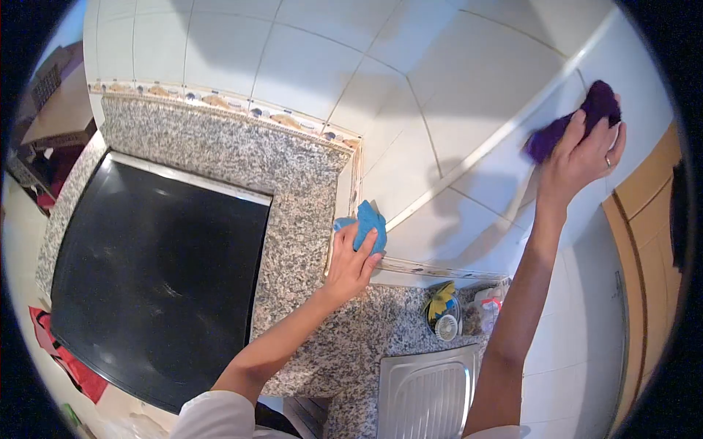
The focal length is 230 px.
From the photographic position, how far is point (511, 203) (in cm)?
24.9

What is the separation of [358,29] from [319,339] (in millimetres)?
663

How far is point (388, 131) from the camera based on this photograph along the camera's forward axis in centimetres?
47.4

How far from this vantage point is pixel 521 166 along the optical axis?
0.621ft

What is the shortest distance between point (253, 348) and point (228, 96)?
0.549 m

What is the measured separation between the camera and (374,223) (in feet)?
1.082

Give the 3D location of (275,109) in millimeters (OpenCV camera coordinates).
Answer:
(-173, -262, 490)

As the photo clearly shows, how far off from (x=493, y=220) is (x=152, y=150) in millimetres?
821

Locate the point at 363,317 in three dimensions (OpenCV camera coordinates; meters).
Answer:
(0.047, 0.253, 0.517)

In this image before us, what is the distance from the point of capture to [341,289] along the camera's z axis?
0.360m

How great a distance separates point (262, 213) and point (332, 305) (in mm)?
317

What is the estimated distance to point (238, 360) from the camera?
0.871ft

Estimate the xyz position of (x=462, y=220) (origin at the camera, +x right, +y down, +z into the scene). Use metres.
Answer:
(0.170, 0.007, 0.295)

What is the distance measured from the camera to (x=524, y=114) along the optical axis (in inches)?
5.50

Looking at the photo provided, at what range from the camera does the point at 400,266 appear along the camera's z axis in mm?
455

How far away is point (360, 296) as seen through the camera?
0.540m
